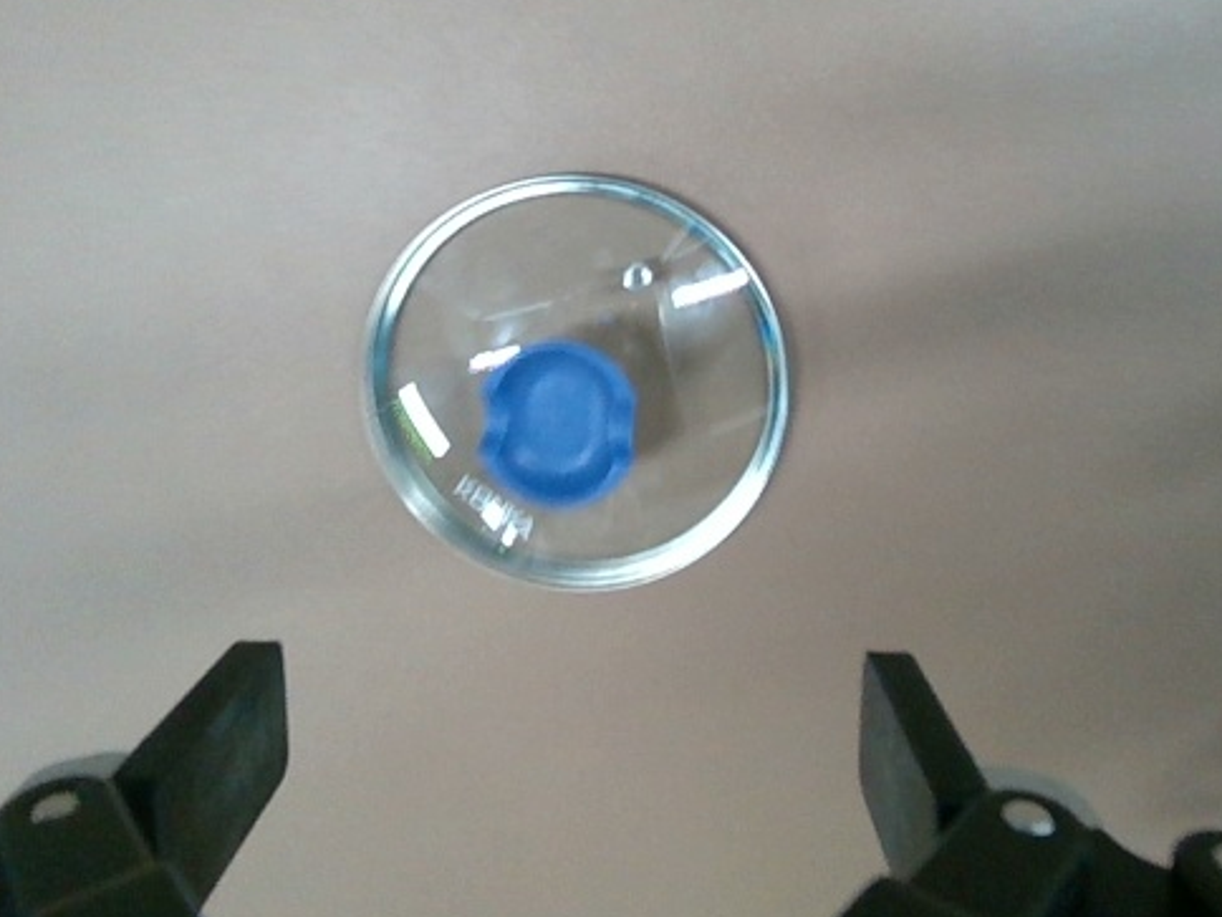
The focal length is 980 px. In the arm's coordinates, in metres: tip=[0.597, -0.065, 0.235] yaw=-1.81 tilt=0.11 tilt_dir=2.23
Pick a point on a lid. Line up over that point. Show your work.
Lid: at (680, 354)
Going straight down, the gripper lands at: (652, 385)
Gap right in the image ≈ 0.011 m
Gap up in the image ≈ 0.013 m
Image right, in the arm's axes = (cos(yaw), sin(yaw)) = (cos(-1.81), sin(-1.81)) = (-0.237, -0.972)
Image up, in the arm's axes = (-sin(yaw), cos(yaw)) = (0.972, -0.237)
Move = gap right · image right + gap up · image up = 0.011 · (-0.237, -0.972) + 0.013 · (0.972, -0.237) = (0.010, -0.014) m
Target = tip + move = (0.597, -0.065) + (0.010, -0.014) = (0.607, -0.079) m
Length of the move = √(0.010² + (-0.014)²) = 0.017 m
Lined up to begin with (within 0.02 m)? 0.017 < 0.02, so yes
